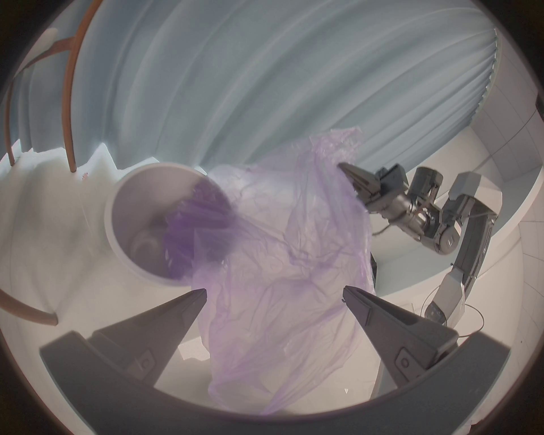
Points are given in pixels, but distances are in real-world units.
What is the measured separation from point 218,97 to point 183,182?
239 mm

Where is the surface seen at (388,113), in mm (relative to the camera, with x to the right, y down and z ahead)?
(585, -523, 509)

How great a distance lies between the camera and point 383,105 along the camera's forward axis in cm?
46.9

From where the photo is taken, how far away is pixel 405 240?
1577mm

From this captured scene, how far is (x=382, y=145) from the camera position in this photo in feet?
2.575

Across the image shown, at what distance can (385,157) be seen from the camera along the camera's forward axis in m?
0.953

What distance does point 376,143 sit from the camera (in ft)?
2.454

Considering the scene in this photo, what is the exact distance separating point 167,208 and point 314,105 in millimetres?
583

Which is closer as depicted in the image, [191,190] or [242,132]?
[191,190]

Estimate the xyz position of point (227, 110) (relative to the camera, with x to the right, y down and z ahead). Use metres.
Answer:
(-0.130, -0.311, 0.360)

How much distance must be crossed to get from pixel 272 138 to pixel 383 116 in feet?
1.915

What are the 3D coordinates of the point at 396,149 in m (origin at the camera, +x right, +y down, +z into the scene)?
(0.988, -0.540, 0.879)

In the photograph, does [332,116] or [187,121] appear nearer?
[187,121]

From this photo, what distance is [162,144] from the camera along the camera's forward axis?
383mm

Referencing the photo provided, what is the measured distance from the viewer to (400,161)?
1.108 m

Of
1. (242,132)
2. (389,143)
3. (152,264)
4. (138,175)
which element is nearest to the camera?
(138,175)

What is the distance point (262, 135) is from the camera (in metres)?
0.460

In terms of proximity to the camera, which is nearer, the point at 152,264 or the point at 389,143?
the point at 152,264

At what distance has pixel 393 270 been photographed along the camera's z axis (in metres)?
1.386

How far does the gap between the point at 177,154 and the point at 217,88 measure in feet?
0.783

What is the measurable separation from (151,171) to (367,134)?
36.57 inches

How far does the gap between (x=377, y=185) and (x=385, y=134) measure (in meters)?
0.841

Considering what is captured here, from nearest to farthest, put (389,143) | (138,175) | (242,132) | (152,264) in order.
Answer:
(138,175) → (152,264) → (242,132) → (389,143)
